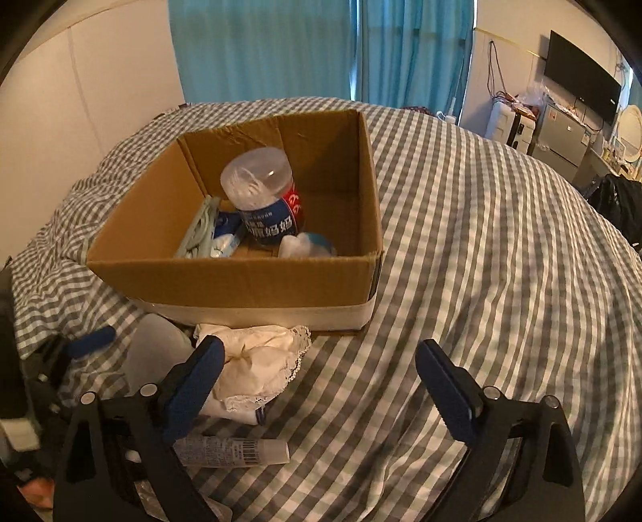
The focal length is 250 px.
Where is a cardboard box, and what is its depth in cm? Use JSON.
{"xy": [248, 288], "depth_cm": 12.8}
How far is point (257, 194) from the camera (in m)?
0.196
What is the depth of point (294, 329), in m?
0.164
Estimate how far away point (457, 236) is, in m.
0.228
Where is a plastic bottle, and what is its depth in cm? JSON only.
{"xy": [257, 182], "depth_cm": 19.3}
